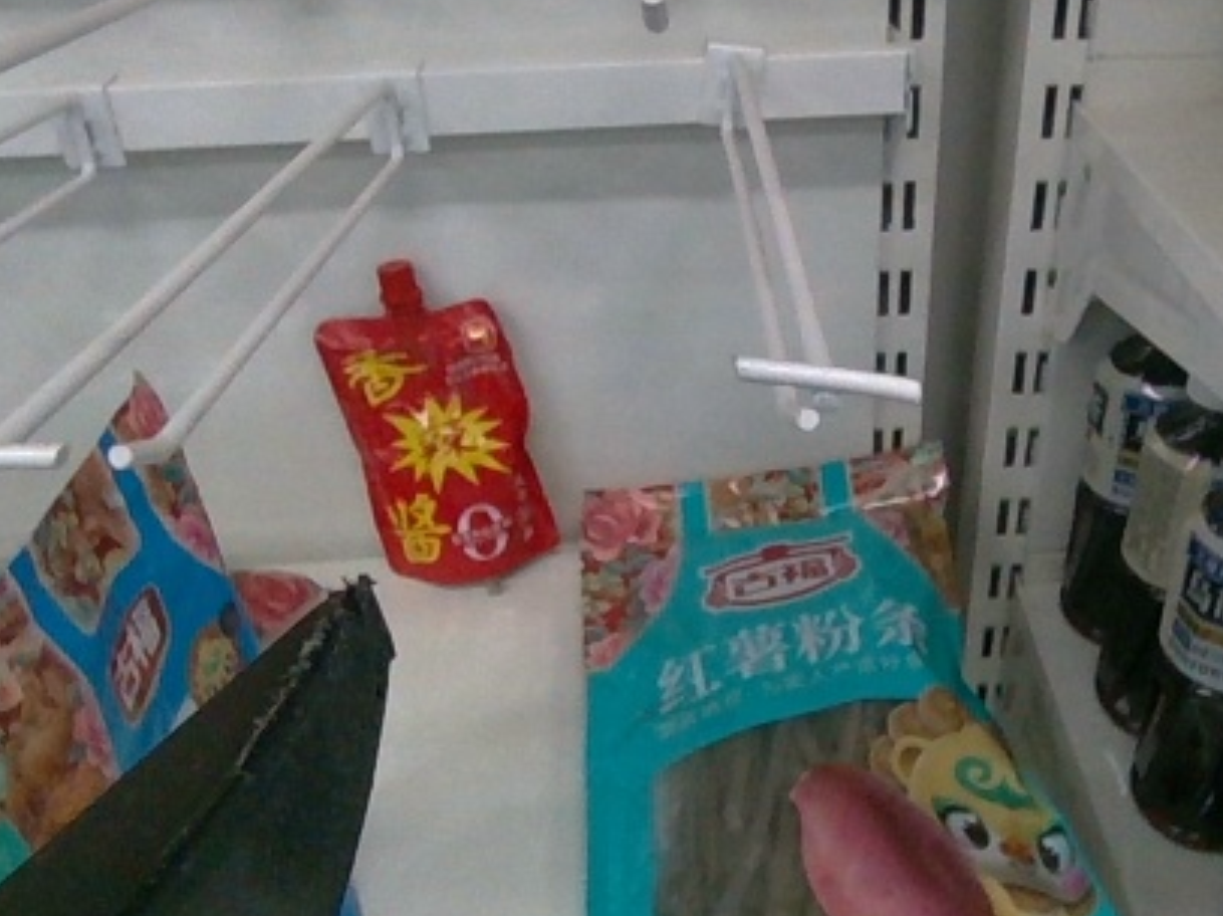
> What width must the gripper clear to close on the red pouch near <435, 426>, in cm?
9.1 cm
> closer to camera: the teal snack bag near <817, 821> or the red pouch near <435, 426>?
The teal snack bag
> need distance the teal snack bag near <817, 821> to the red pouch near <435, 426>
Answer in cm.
28.5 cm
